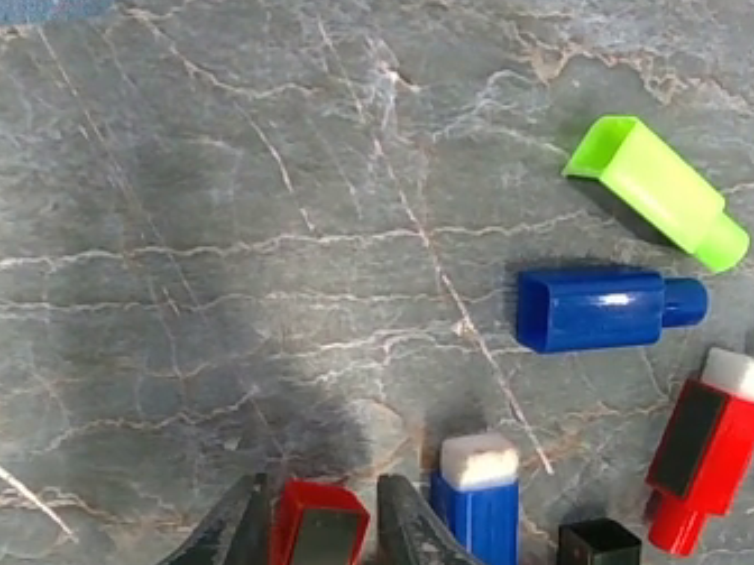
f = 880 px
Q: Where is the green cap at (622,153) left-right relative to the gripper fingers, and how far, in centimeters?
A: Right by 4.9cm
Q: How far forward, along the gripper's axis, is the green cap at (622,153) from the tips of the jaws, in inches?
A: 1.5in
